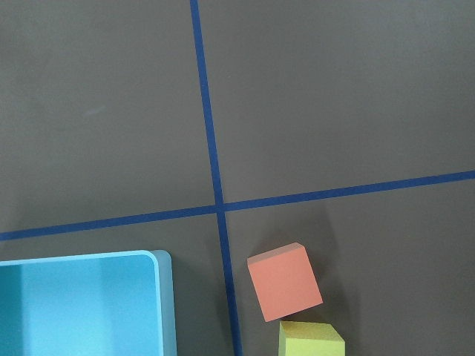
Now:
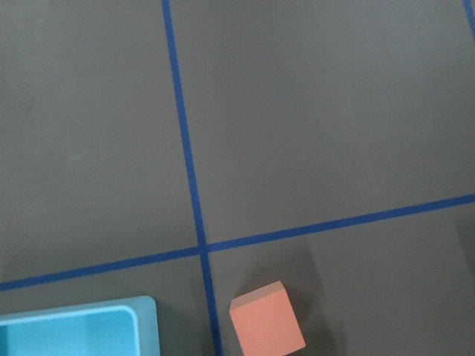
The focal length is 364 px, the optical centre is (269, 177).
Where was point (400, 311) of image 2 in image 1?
[414, 277]
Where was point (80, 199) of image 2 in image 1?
[98, 152]
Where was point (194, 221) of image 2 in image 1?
[213, 179]
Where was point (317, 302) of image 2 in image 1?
[332, 265]
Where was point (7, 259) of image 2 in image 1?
[23, 209]
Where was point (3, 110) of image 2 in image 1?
[21, 60]
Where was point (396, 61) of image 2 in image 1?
[422, 29]
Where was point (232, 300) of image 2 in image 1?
[248, 259]
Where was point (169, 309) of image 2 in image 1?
[184, 265]
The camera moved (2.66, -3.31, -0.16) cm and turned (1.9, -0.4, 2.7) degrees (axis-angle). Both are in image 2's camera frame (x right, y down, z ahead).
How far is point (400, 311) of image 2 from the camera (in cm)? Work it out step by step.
In image 1: (414, 277)
Lens distortion: small
With the camera's turn undone = (414, 277) rotated by (-1.9, 0.4, -2.7) degrees = (423, 283)
Parallax in y = 283 − 311 = -28 px
Pixels from centre = 283 − 177 = 106 px
Depth = (focal length × move down − pixels from centre × move ahead) / parallax = (364 × (-3.31) − 106 × (-0.16)) / (-28) = (-1204.84 − (-16.96)) / (-28) = -1187.88 / (-28) = 42.4 cm
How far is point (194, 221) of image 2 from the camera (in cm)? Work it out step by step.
In image 1: (213, 179)
Lens distortion: small
With the camera's turn undone = (213, 179) rotated by (-1.9, 0.4, -2.7) degrees = (216, 194)
Parallax in y = 194 − 221 = -27 px
Pixels from centre = 194 − 177 = 17 px
Depth = (focal length × move down − pixels from centre × move ahead) / parallax = (364 × (-3.31) − 17 × (-0.16)) / (-27) = (-1204.84 − (-2.72)) / (-27) = -1202.12 / (-27) = 44.5 cm
